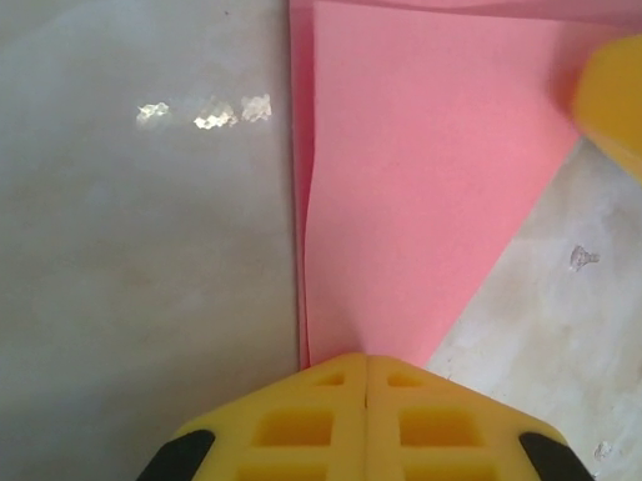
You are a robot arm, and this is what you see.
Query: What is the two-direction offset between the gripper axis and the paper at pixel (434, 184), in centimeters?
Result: 1 centimeter to the right, 3 centimeters up.
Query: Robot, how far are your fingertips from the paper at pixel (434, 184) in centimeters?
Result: Roughly 4 centimeters.
